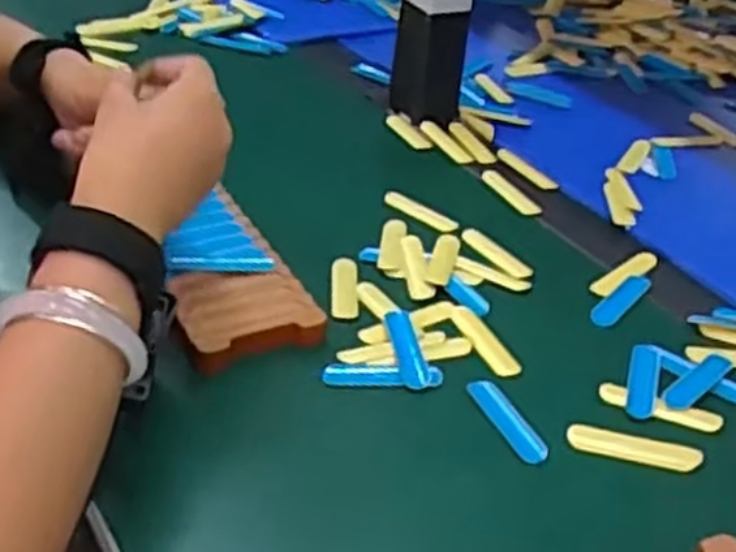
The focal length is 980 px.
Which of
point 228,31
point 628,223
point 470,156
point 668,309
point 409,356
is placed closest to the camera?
point 409,356

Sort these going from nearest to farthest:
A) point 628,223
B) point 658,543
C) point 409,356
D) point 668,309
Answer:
point 658,543
point 409,356
point 668,309
point 628,223

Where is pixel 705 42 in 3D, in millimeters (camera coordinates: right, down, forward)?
(318, -220, 920)

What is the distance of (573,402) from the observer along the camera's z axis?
1.642ft

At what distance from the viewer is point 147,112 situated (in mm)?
487

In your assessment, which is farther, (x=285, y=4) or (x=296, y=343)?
(x=285, y=4)

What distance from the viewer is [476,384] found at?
0.507m

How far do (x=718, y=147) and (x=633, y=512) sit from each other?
0.407 meters

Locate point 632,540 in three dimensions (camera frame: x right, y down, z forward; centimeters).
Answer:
(12.0, 12.0, 44.3)

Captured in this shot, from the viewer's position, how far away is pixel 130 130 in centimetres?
47.8

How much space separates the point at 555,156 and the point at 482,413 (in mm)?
302

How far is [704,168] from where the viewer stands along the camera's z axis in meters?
0.734

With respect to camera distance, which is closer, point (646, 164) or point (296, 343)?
point (296, 343)

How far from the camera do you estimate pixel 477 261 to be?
23.76 inches

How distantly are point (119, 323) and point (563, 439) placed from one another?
0.717 feet

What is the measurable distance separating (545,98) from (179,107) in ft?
1.368

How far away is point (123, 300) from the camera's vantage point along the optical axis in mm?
423

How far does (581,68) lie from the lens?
2.903 ft

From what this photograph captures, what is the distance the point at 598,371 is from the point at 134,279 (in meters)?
0.248

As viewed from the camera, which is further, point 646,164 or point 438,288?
point 646,164

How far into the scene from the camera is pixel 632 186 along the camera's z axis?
701 millimetres

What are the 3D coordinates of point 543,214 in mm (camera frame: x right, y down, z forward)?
(120, -42, 666)

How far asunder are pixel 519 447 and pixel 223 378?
0.155 meters
